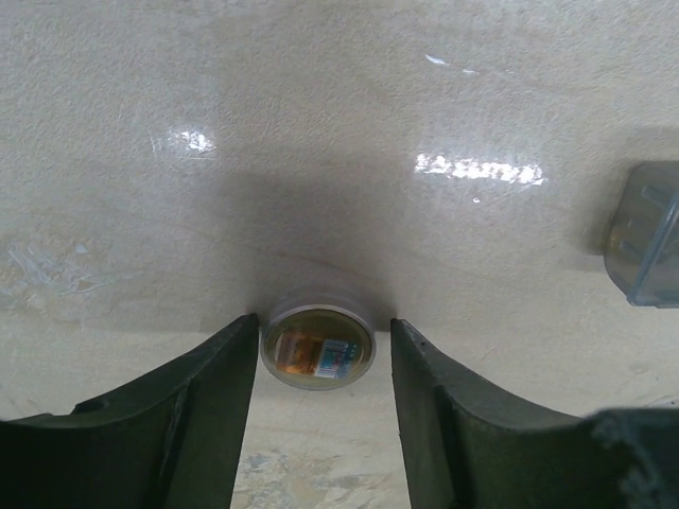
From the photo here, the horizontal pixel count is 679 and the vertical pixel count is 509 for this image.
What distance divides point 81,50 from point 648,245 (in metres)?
0.160

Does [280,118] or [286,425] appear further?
[286,425]

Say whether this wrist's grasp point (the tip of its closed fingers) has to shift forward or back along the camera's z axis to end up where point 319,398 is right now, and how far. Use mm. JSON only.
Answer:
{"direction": "forward", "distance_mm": 25}

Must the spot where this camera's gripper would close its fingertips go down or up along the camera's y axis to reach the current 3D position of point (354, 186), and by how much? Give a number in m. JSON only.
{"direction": "up", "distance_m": 0.046}

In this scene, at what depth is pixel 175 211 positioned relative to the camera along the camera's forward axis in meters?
0.126

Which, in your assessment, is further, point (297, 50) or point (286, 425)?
point (286, 425)

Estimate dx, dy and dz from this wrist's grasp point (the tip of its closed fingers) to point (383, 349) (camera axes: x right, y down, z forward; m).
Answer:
(0.023, 0.011, 0.012)

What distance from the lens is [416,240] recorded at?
13.5 centimetres

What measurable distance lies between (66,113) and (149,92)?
0.024m

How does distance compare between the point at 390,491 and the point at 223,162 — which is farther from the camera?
the point at 390,491

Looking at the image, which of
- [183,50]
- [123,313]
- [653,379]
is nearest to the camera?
[183,50]

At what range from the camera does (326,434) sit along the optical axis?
0.186m

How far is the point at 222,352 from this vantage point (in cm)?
10.6

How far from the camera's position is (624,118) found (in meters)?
0.116

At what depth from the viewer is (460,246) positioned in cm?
13.6

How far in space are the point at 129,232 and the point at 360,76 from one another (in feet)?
0.277

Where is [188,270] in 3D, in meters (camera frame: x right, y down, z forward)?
(-0.053, 0.004, 0.137)

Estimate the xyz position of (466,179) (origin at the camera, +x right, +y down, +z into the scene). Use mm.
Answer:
(36, -24, 124)

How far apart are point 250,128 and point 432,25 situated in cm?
5.4

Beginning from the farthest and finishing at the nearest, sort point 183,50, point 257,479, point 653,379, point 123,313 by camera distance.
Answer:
1. point 257,479
2. point 653,379
3. point 123,313
4. point 183,50

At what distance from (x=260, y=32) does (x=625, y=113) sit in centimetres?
10.2

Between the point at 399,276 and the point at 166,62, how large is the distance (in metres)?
0.093

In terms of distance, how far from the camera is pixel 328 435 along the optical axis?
0.187 metres

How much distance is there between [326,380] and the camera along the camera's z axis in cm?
14.2

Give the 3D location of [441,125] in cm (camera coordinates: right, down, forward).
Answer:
(2.7, -3.7, 11.5)

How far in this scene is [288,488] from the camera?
0.209 m

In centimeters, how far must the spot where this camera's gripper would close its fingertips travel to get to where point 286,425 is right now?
6.3
